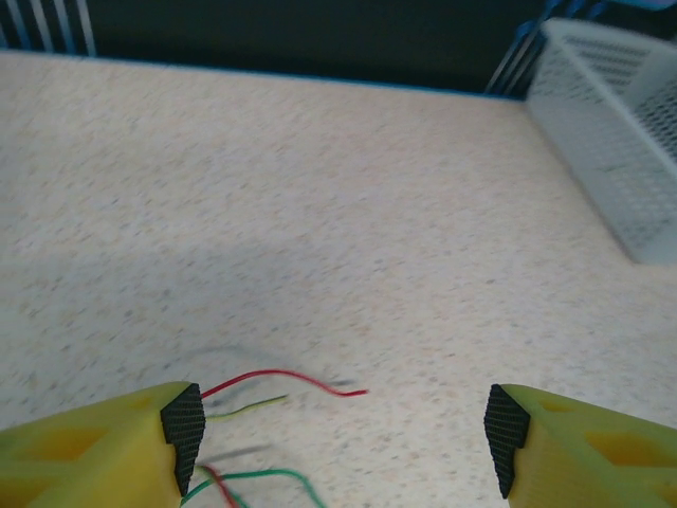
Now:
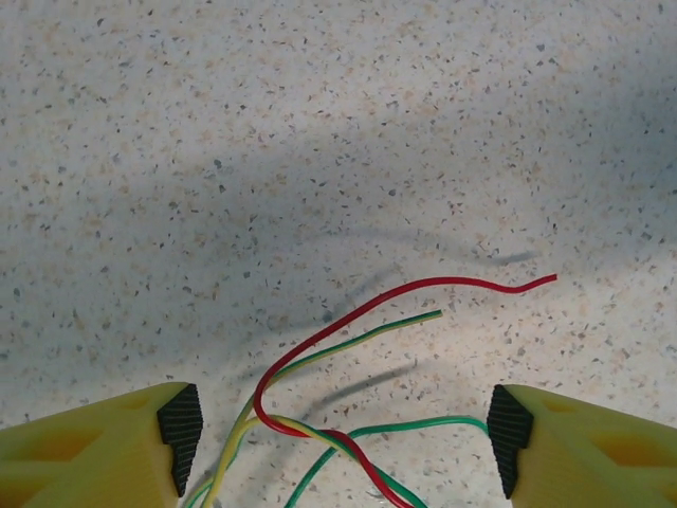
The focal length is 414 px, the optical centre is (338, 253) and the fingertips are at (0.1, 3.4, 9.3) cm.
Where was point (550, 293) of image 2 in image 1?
[369, 408]
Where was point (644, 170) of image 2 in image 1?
[434, 339]
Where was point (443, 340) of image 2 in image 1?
[293, 429]
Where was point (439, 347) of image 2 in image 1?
[289, 434]
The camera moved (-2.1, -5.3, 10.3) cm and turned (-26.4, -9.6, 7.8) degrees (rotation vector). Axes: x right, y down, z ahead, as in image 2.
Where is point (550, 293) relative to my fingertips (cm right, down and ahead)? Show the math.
Same point in image 1: (369, 408)
Lens distortion: small
Without the rotation = (369, 408) rotated by (26.4, 9.6, -7.8) degrees = (445, 202)
Disparity in x = 445 − 550 = -105 px
Pixels from centre = 445 − 338 = 107 px
Depth = (focal length × move right − pixels from centre × move ahead) ÷ disparity = (414 × (-2.1) − 107 × 10.3) ÷ (-105) = (-869.4 − 1102.1) ÷ (-105) = -1971.5 ÷ (-105) = 18.8 cm
Right of the camera = (x − centre x) × depth ÷ focal length = (550 − 338) × 18.8 ÷ 414 = 9.6 cm
Down from the camera = (y − centre y) × depth ÷ focal length = (293 − 253) × 18.8 ÷ 414 = 1.8 cm
Offset = (right, down, depth) − fingertips = (9.6, 1.8, 18.8) − (0.1, 3.4, 9.3) = (9.5, -1.6, 9.5) cm
Between the fingers? no
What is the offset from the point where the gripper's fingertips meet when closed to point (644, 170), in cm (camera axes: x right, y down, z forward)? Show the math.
Same point in image 1: (434, 339)
Lens distortion: small
Without the rotation = (434, 339) rotated by (26.4, 9.6, -7.8) degrees = (513, 124)
Disparity in x = 513 − 644 = -131 px
Pixels from centre = 513 − 338 = 175 px
Depth = (focal length × move right − pixels from centre × move ahead) ÷ disparity = (414 × (-2.1) − 175 × 10.3) ÷ (-131) = (-869.4 − 1802.5) ÷ (-131) = -2671.9 ÷ (-131) = 20.4 cm
Right of the camera ≈ 15.3 cm
Down from the camera ≈ -4.1 cm
Offset = (right, down, depth) − fingertips = (15.3, -4.1, 20.4) − (0.1, 3.4, 9.3) = (15.2, -7.5, 11.1) cm
Between the fingers? no
